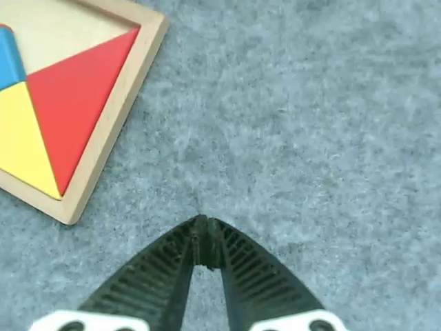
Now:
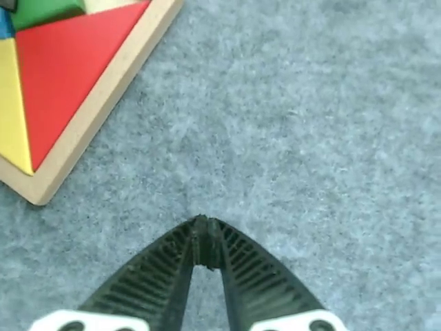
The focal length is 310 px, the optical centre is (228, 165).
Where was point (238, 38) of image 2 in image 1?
[223, 50]
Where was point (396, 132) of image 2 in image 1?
[380, 114]
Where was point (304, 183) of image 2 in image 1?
[301, 173]
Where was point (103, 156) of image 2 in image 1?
[119, 174]
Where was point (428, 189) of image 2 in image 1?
[417, 163]
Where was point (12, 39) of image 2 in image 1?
[24, 82]
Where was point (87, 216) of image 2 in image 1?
[114, 229]
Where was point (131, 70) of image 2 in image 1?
[131, 94]
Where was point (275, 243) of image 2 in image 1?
[282, 231]
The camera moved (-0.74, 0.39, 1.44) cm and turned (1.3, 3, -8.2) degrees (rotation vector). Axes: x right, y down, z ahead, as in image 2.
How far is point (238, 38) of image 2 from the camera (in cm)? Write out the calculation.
Same point in image 1: (223, 50)
Lens distortion: small
Without the rotation = (223, 50) rotated by (-1.3, -3, 8.2) degrees = (223, 57)
Shift in y = 57 - 38 = 19 px
Pixels from centre = 57 - 165 = -108 px
Depth = (focal length · move down - pixels from centre · move ahead) / shift = (310 · 0.39 - (-108) · 1.44) / 19 = (120.9 - (-155.52)) / 19 = 276.42 / 19 = 14.5 cm
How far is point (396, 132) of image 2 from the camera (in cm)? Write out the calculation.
Same point in image 1: (380, 114)
Lens distortion: small
Without the rotation = (380, 114) rotated by (-1.3, -3, 8.2) degrees = (365, 143)
Shift in x = 365 - 396 = -31 px
Pixels from centre = 365 - 228 = 137 px
Depth = (focal length · move right - pixels from centre · move ahead) / shift = (310 · (-0.74) - 137 · 1.44) / (-31) = (-229.4 - 197.28) / (-31) = -426.68 / (-31) = 13.8 cm
